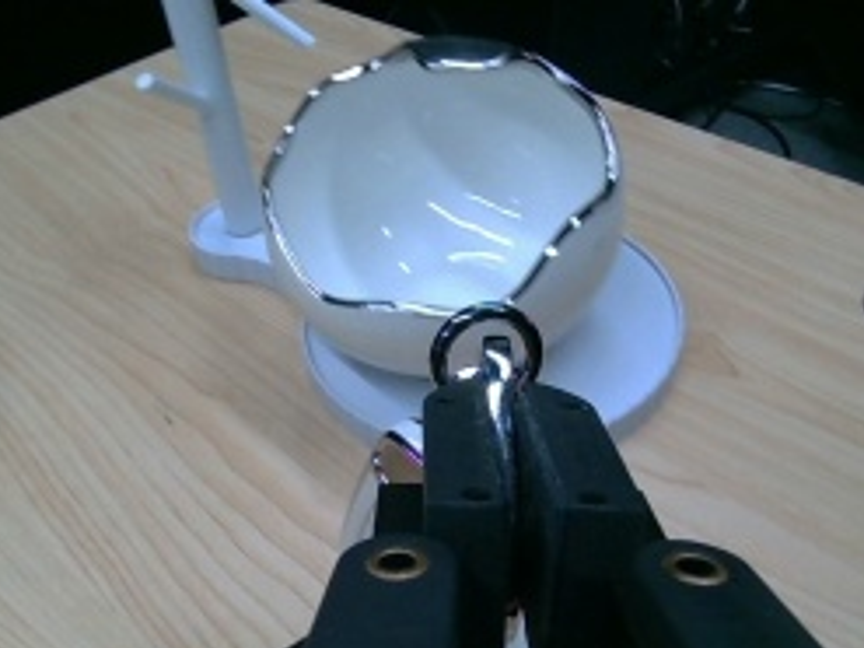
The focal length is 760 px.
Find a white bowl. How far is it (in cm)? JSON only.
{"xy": [442, 183], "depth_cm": 33.8}
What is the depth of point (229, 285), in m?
0.386
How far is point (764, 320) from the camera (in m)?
0.346
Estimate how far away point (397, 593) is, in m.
0.069
